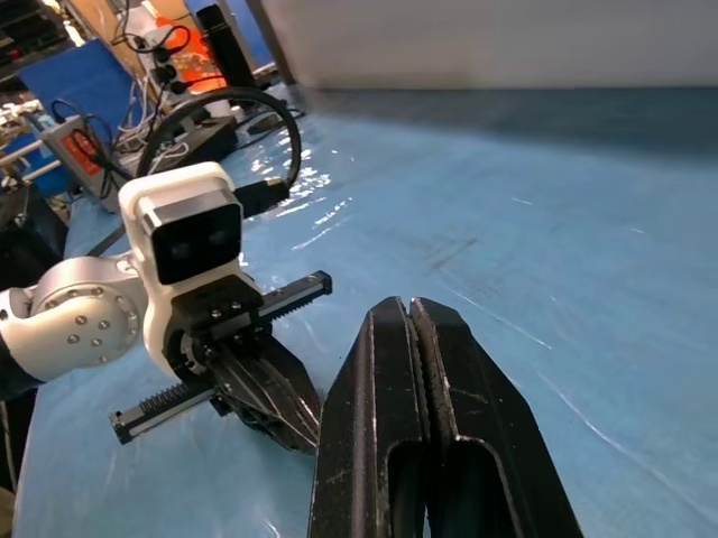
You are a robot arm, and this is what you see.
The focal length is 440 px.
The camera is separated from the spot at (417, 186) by 49.3 centimetres.
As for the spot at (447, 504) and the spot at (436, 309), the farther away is the spot at (436, 309).
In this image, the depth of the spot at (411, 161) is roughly 54.9 centimetres.
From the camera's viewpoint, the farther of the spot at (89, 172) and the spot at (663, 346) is the spot at (89, 172).
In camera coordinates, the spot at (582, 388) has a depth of 23.4 centimetres.
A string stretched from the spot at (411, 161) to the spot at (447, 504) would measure 51.6 centimetres.
